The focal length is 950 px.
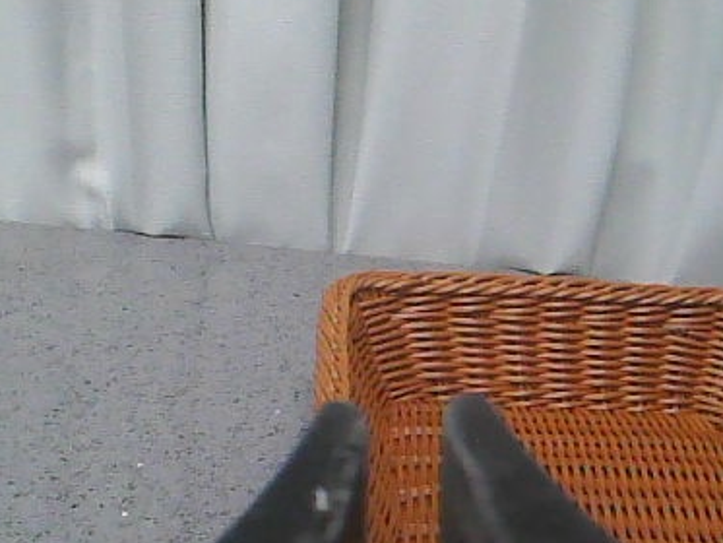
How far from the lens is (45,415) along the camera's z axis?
45.8 cm

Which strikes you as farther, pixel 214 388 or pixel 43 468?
pixel 214 388

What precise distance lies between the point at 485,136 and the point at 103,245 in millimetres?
258

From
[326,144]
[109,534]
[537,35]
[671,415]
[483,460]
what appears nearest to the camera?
[483,460]

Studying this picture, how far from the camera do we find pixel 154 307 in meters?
0.562

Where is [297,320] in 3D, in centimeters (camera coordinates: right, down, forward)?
(-3.7, 2.9, 56.3)

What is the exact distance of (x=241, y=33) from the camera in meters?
0.579

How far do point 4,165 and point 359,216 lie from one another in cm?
23.4

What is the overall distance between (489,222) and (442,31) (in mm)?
133

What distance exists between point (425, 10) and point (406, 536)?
0.324 meters

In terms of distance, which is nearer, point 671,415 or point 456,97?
point 671,415

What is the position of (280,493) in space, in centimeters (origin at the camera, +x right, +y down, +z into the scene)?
(-0.8, 2.1, 9.1)

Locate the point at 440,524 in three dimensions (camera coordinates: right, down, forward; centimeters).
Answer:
(1.0, 3.1, 11.8)

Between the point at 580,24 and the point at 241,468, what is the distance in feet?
1.105

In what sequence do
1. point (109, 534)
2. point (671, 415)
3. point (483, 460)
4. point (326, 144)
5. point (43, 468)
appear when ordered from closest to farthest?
point (483, 460) < point (109, 534) < point (43, 468) < point (671, 415) < point (326, 144)

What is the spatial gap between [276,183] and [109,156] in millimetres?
108

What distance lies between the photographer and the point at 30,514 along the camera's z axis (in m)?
0.396

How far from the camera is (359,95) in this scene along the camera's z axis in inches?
24.04

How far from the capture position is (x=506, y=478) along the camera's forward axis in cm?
9.3

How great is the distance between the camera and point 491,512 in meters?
0.087

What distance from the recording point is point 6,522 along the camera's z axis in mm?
391

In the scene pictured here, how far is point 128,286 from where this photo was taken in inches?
23.01
